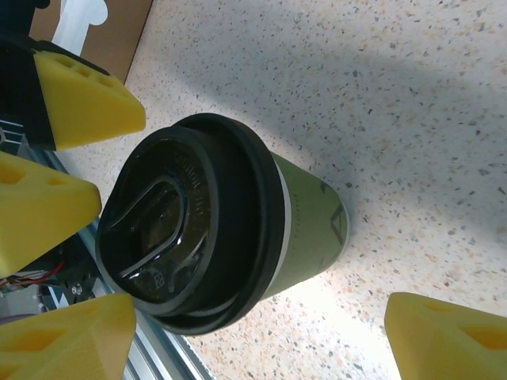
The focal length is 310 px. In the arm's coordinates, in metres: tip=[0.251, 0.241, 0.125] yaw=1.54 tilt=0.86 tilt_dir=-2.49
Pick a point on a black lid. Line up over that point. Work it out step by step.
Black lid: pixel (191, 233)
Spot straight below the gripper: (373, 276)
Offset right in the picture ≈ -0.022 m
Offset up in the picture ≈ 0.022 m
Picture right, in the arm's axes = (cos(yaw), sin(yaw)) = (cos(1.54), sin(1.54)) = (0.031, 1.000)
Picture up, in the arm's axes = (-sin(yaw), cos(yaw)) = (-1.000, 0.031)
Move = offset right * picture right + offset up * picture up = -0.022 * (0.031, 1.000) + 0.022 * (-1.000, 0.031) = (-0.023, -0.021) m
Goal = tip + move = (0.251, 0.241) + (-0.023, -0.021) = (0.228, 0.220) m
Distance to move = sqrt((-0.023)^2 + (-0.021)^2) = 0.031 m
Lined up before the move (within 0.02 m)? 0.031 >= 0.02, so no
